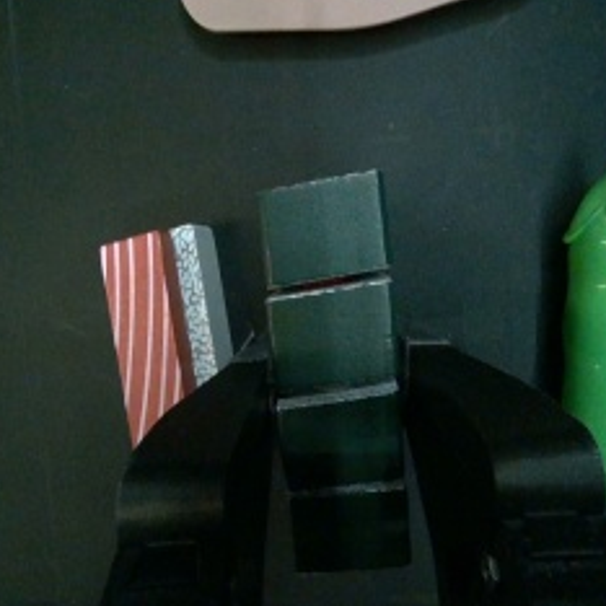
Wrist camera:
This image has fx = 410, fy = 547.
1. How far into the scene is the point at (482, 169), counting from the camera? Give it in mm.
approximately 163 mm
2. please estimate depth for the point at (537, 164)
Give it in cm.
approximately 16.0 cm
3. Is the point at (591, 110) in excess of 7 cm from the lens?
yes
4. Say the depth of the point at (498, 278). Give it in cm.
approximately 16.4 cm
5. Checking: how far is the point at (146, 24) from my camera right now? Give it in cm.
approximately 18.3 cm
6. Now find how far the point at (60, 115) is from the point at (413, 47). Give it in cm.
approximately 16.2 cm
